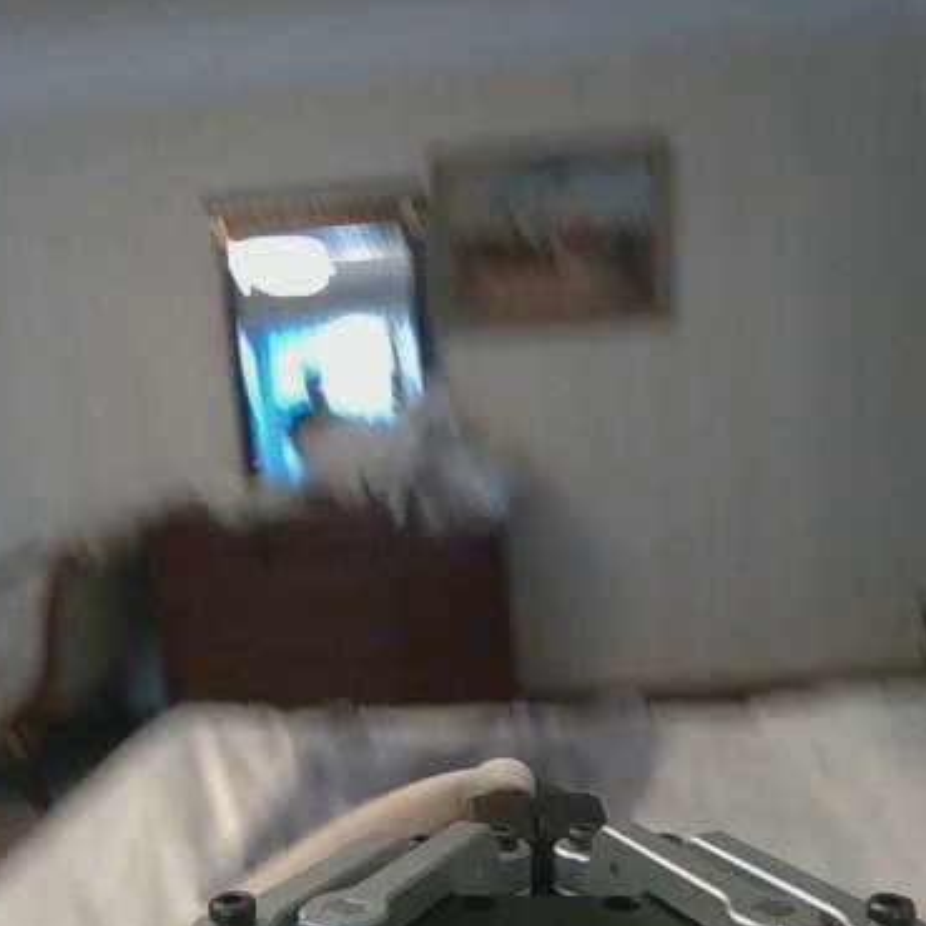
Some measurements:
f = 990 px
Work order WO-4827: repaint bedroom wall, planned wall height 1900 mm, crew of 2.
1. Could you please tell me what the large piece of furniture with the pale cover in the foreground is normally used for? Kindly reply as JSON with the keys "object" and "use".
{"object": "bed", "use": "sleeping or resting on"}
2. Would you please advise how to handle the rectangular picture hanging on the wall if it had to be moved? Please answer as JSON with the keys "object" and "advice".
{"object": "framed picture", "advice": "Hold the frame securely by both sides, lift it gently off the wall, and avoid touching or pressing on the picture surface."}
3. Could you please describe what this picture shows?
It is a blurry view of a room with a pale-covered bed in front, a dark reddish-brown piece of furniture with clutter on top, a mirror-like framed panel and a picture on the wall, and a metal gripper at the bottom edge.
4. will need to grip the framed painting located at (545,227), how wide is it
0.77 m
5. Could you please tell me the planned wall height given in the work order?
The work order gives a planned wall height of 1900 mm.
